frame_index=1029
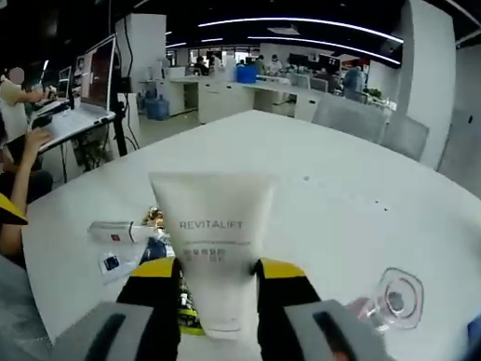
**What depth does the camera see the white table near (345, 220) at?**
About 0.35 metres.

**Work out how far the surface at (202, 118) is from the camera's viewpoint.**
About 3.00 metres.

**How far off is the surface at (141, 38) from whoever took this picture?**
About 3.11 metres.

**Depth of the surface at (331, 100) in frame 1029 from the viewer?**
About 1.06 metres.

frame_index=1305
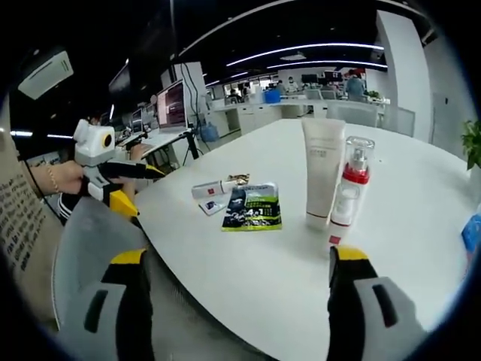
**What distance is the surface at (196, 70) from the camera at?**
About 3.98 metres.

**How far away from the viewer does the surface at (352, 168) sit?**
About 0.16 metres.

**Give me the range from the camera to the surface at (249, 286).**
About 0.19 metres.

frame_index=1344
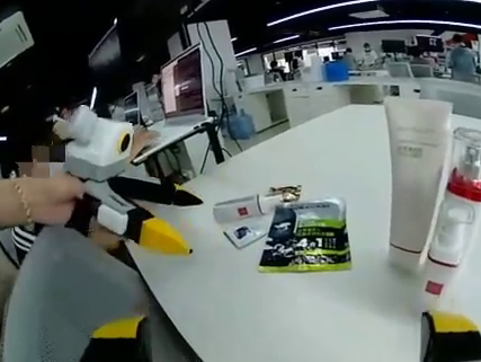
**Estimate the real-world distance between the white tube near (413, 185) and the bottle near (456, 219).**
About 0.07 metres.

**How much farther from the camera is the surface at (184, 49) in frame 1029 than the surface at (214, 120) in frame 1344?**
3.99 metres.

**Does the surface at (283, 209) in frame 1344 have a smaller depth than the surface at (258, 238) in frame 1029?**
No.

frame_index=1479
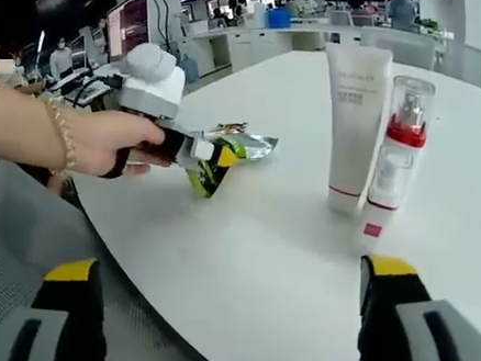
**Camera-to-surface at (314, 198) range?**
About 0.29 metres.

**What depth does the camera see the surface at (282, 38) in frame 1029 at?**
About 4.58 metres.

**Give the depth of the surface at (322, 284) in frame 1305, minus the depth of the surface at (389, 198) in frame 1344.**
-0.17 metres.

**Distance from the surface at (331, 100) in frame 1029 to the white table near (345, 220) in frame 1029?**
About 0.98 metres.

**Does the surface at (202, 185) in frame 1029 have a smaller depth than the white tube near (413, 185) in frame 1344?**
Yes.

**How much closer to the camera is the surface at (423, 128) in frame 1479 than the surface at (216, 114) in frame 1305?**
3.52 metres.

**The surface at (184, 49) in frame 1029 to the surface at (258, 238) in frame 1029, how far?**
About 6.24 metres.

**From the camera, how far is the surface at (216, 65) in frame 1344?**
About 4.41 metres.

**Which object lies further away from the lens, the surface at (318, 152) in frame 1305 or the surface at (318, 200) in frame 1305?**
The surface at (318, 200) in frame 1305.

